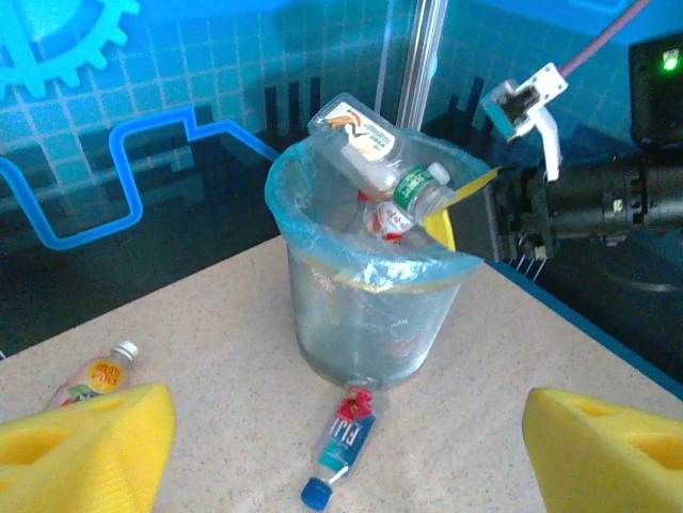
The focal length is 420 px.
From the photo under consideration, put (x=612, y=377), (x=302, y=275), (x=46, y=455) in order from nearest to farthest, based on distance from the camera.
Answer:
(x=46, y=455) → (x=302, y=275) → (x=612, y=377)

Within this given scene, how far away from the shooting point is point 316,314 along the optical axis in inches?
20.33

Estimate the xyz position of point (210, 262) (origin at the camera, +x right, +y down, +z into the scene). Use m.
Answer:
(-0.236, 0.012, 0.751)

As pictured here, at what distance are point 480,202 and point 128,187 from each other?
0.485m

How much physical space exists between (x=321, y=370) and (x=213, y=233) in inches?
12.00

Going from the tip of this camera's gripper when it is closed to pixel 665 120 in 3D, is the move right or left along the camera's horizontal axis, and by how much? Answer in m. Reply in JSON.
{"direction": "right", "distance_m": 0.195}

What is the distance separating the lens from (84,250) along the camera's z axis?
58.3 cm

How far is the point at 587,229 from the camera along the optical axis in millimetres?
292

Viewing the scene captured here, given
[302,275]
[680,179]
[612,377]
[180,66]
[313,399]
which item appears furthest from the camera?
[612,377]

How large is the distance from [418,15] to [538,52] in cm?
21.9

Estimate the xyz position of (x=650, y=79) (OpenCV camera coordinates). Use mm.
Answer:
(186, -106, 248)

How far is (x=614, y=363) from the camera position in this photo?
663 millimetres

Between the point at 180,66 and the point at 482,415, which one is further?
the point at 482,415

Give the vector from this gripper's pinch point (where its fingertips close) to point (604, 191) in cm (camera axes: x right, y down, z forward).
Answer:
(17.6, -7.7, 18.4)

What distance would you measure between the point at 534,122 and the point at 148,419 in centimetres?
29.4

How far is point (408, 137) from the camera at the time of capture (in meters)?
0.566

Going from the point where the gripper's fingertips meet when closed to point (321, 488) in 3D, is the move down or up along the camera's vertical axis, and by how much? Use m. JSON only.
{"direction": "down", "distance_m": 0.226}

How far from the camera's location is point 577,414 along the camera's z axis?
0.074 metres

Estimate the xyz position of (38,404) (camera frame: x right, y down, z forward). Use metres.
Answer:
(-0.404, 0.198, 0.549)

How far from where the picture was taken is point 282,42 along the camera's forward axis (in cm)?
59.9

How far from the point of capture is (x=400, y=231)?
1.408 ft

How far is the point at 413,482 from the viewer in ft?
1.681

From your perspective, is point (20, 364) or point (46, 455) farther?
point (20, 364)

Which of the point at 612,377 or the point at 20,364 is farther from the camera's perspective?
the point at 612,377

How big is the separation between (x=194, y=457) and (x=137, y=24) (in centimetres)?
52.2

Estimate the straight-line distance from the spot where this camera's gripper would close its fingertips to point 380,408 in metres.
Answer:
0.522

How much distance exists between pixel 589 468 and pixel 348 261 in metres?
0.327
